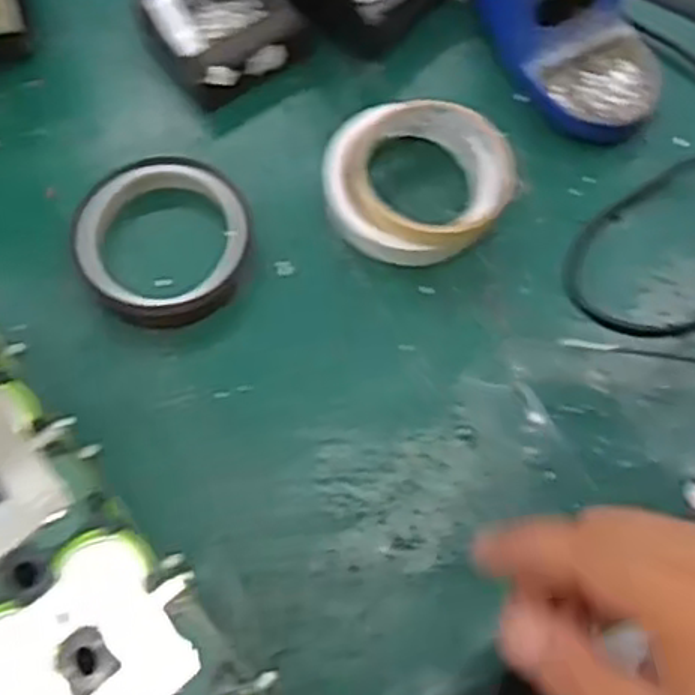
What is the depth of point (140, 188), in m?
0.507
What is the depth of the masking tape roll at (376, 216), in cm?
54.0
